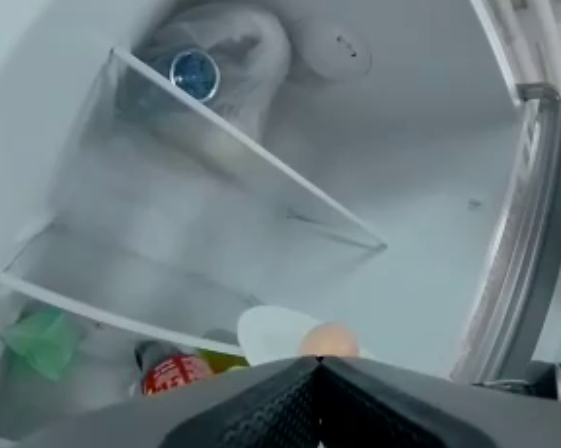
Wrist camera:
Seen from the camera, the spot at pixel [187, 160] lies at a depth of 513 mm.
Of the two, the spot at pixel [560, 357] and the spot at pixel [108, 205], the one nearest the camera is the spot at pixel [560, 357].
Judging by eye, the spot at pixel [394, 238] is 411 mm from the camera.
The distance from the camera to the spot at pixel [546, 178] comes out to 267 mm.
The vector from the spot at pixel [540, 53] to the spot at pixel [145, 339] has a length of 1982 mm.
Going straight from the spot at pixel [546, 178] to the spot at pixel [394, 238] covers 222 mm.
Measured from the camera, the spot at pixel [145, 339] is 490 mm away.
